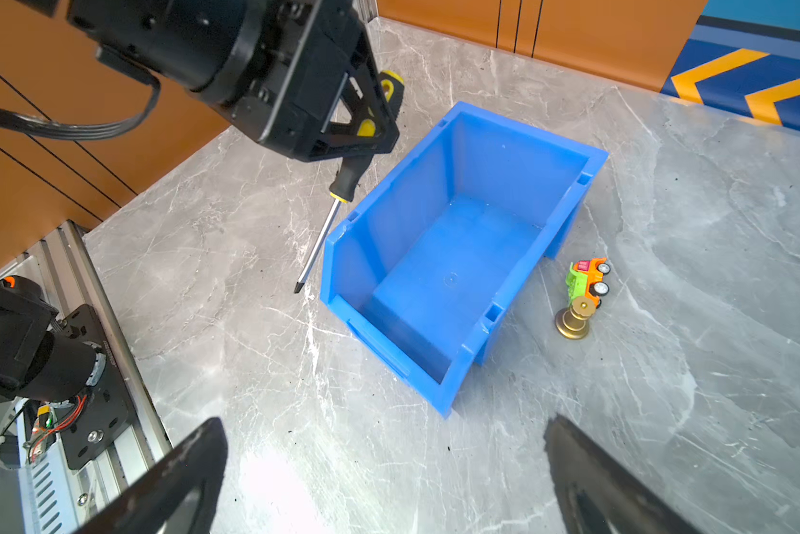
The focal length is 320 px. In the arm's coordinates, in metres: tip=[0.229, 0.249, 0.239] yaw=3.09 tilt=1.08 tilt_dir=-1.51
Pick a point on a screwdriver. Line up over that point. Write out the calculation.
Screwdriver: pixel (340, 192)
Where the gripper would land: (434, 465)
Gap right in the picture: about -0.042 m
Gap up in the picture: about 0.145 m
Picture right, in the arm's axes = (cos(yaw), sin(yaw)) = (cos(3.09), sin(3.09)) = (-0.999, 0.052)
Picture up, in the arm's axes = (-sin(yaw), cos(yaw)) = (-0.052, -0.999)
Move = gap right * picture right + gap up * picture up = -0.042 * (-0.999, 0.052) + 0.145 * (-0.052, -0.999) = (0.034, -0.147) m
New position = tip + move = (0.229, 0.249) + (0.034, -0.147) = (0.263, 0.102) m
Length of the move = sqrt(0.034^2 + (-0.147)^2) = 0.151 m
Lined up before moving (within 0.02 m)? 0.151 >= 0.02, so no
